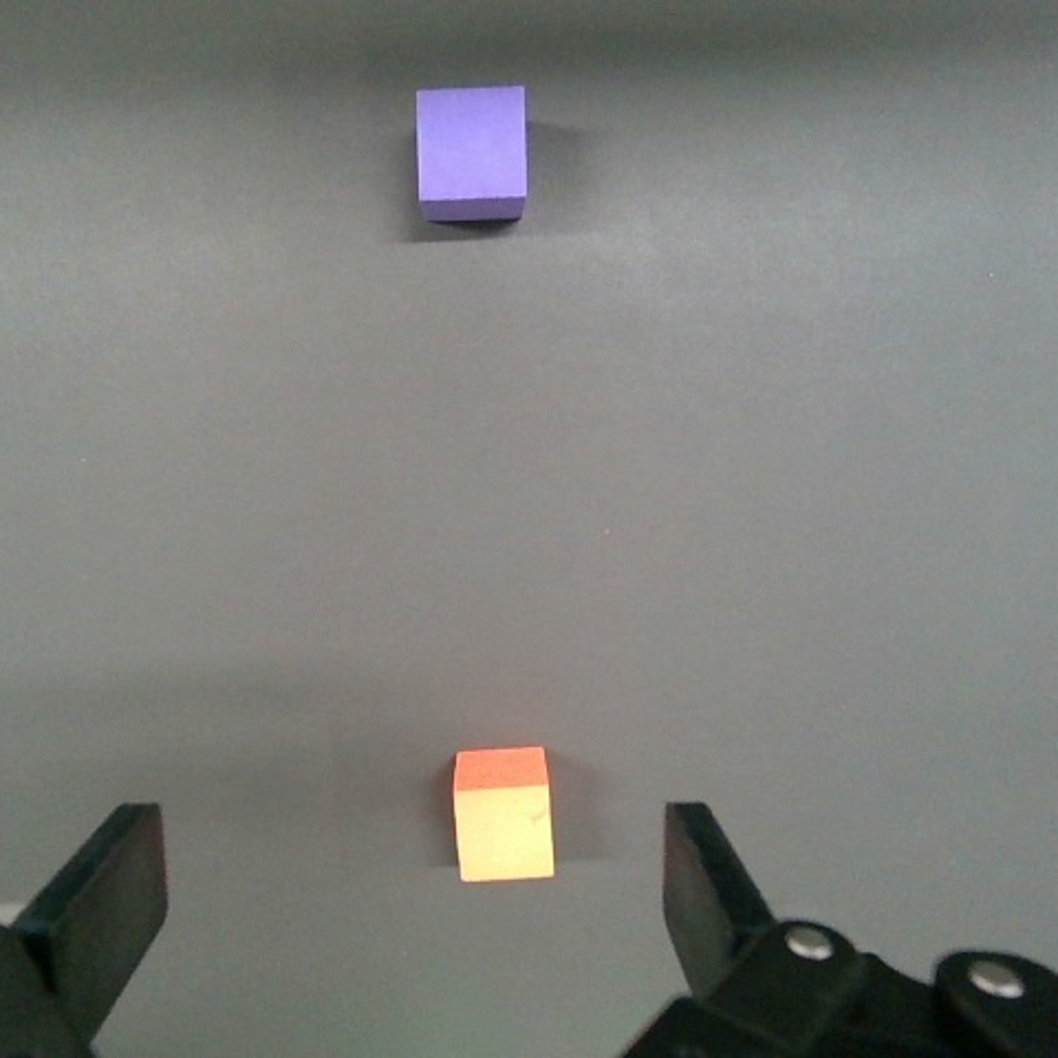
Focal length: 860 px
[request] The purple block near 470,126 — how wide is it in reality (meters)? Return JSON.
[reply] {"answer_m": 0.061}
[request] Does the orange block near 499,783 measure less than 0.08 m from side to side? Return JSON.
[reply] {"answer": true}
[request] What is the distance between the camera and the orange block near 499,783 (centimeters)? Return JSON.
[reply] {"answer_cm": 54.2}
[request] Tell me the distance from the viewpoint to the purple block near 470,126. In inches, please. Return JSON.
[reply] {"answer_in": 18.8}
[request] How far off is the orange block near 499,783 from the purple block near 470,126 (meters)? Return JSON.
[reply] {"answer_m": 0.394}
